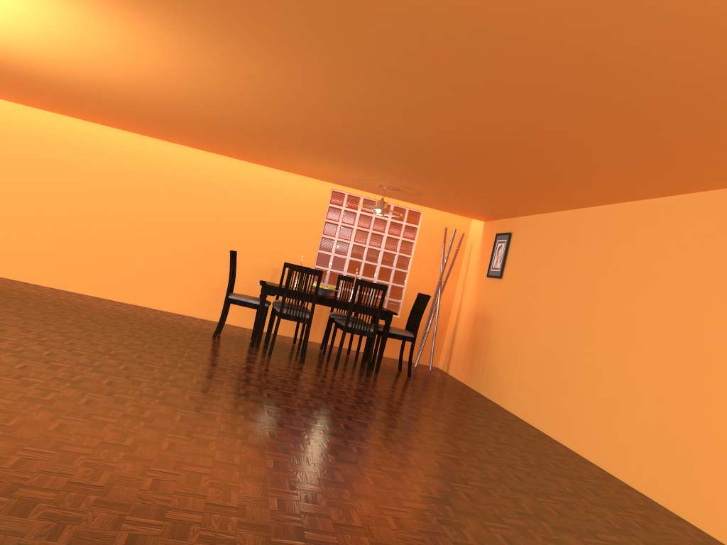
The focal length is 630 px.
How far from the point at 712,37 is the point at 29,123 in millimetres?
6476

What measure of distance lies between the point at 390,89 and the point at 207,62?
0.98 meters

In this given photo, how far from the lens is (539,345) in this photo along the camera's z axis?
5.01 m

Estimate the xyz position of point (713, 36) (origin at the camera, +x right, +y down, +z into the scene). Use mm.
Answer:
(1006, -677, 1807)

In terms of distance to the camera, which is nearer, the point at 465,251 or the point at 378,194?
the point at 378,194

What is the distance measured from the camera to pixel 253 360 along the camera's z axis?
4899 mm

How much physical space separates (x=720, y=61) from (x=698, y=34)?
20 centimetres

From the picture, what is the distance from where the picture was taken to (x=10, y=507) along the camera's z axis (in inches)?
66.7

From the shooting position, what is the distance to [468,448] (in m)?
3.59

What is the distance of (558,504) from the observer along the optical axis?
2.89 meters

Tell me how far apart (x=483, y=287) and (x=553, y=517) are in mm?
3915

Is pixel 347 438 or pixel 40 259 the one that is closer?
pixel 347 438

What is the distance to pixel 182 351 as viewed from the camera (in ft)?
15.1

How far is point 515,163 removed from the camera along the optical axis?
12.7ft

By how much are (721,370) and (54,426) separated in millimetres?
3035

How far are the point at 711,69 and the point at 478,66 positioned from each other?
80 centimetres

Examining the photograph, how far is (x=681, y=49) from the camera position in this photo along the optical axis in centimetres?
193

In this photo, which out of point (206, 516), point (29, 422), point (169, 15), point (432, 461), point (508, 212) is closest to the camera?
point (206, 516)

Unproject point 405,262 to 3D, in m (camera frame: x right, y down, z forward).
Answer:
(0.48, -0.12, 7.20)

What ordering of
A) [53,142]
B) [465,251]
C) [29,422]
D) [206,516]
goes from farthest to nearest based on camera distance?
[465,251] > [53,142] > [29,422] > [206,516]

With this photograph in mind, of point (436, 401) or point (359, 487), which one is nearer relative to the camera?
point (359, 487)

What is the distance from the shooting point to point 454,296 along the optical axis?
23.9 feet

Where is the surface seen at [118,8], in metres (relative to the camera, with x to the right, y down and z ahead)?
(-1.05, -1.14, 2.71)
